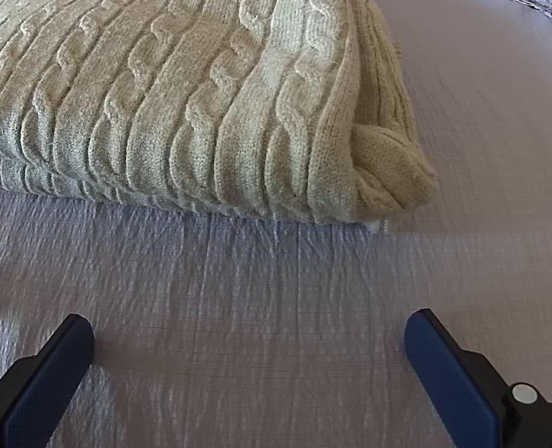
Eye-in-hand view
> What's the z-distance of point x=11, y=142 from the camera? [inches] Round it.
4 in
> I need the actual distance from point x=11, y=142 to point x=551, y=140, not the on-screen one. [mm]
259 mm
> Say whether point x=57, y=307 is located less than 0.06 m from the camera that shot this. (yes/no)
no
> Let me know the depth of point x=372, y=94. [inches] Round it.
4 in
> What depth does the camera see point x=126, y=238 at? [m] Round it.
0.13 m
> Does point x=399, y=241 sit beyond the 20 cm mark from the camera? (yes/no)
no
